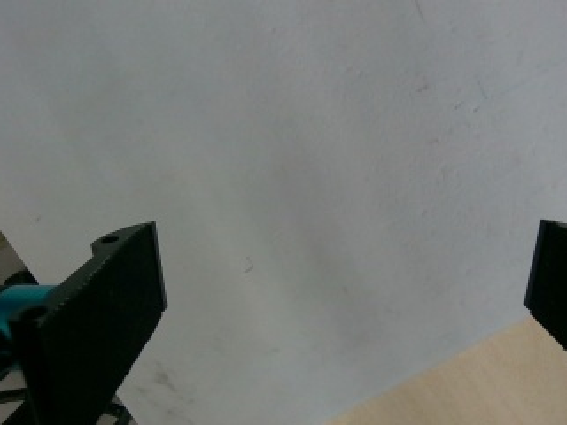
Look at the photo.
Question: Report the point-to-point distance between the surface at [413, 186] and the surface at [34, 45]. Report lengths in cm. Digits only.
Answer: 20

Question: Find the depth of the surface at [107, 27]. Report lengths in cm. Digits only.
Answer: 18

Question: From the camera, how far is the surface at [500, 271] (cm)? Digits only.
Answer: 21

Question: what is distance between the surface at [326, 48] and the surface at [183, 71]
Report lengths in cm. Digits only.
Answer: 7

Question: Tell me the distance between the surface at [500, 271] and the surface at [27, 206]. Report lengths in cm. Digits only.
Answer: 25

